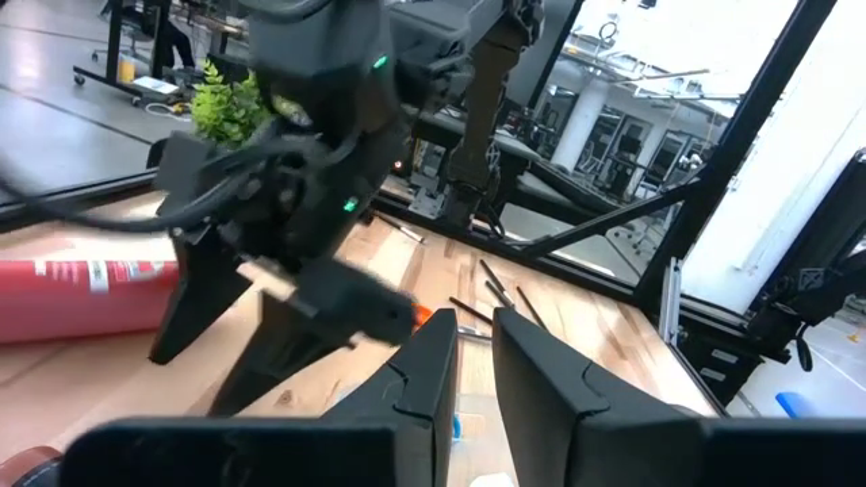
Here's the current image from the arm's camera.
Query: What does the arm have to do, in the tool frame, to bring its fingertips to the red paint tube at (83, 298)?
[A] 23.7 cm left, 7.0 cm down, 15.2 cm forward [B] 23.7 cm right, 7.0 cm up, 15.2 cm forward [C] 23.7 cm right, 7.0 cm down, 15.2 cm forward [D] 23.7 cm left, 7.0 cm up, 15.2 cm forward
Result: [A]
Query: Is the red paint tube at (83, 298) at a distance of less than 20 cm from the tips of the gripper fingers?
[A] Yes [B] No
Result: [B]
